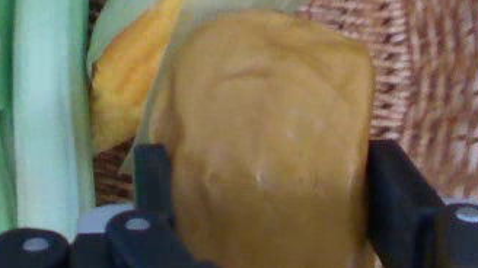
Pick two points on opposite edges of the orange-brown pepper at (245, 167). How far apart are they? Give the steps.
Actual size ≈ 3.9 cm
Opposite edges: (172, 168), (365, 166)
Size in the image = √((365 - 172)² + (168 - 166)²) = 193 px
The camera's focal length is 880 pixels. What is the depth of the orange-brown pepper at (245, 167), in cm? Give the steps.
Depth = focal length × actual size / size in the image = 880 × 3.9 / 193 = 17.8 cm
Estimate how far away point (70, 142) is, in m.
0.260
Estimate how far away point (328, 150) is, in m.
0.182
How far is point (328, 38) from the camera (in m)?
0.197
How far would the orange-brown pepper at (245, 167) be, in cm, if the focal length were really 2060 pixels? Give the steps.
Depth = focal length × actual size / size in the image = 2060 × 3.9 / 193 = 41.6 cm
